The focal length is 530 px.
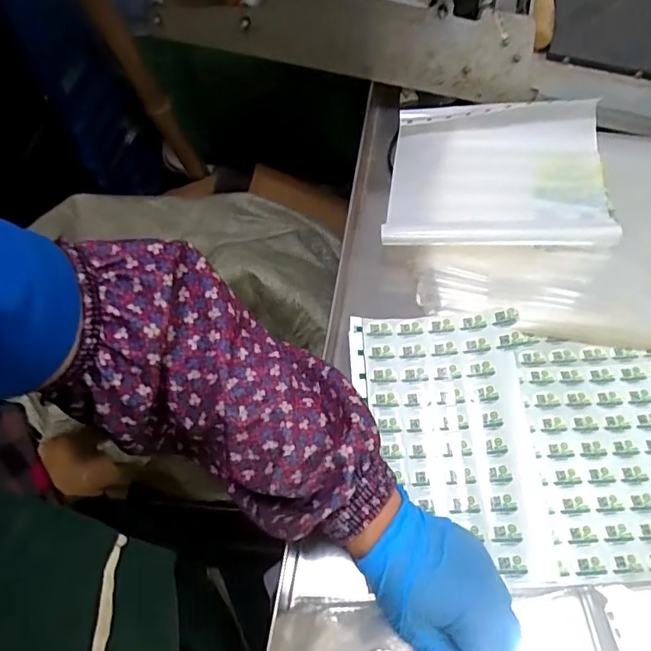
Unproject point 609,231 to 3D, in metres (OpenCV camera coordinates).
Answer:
(0.260, -0.086, 0.482)

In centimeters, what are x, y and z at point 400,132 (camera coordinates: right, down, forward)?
(9.0, -23.1, 62.8)

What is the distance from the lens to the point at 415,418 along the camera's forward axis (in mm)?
435

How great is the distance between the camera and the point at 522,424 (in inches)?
16.87

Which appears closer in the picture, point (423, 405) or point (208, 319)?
point (208, 319)

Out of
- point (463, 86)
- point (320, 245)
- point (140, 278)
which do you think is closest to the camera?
point (140, 278)

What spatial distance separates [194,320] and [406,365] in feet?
0.666

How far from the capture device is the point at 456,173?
0.558 m

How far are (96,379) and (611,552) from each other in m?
0.375

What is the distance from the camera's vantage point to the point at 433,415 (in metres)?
0.436

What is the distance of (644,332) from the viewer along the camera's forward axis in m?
0.475

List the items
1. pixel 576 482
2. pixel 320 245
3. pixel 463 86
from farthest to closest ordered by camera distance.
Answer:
pixel 320 245 → pixel 463 86 → pixel 576 482

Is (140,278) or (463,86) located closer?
(140,278)

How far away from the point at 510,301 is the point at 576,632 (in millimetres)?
262

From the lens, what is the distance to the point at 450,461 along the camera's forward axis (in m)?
0.418

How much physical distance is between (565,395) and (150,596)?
1.198ft

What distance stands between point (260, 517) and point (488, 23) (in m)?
0.536

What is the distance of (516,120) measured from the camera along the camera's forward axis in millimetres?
593

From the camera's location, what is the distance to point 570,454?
426 mm

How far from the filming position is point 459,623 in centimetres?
31.7

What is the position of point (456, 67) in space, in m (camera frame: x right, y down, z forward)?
(0.153, -0.304, 0.616)

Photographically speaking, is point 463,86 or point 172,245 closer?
point 172,245
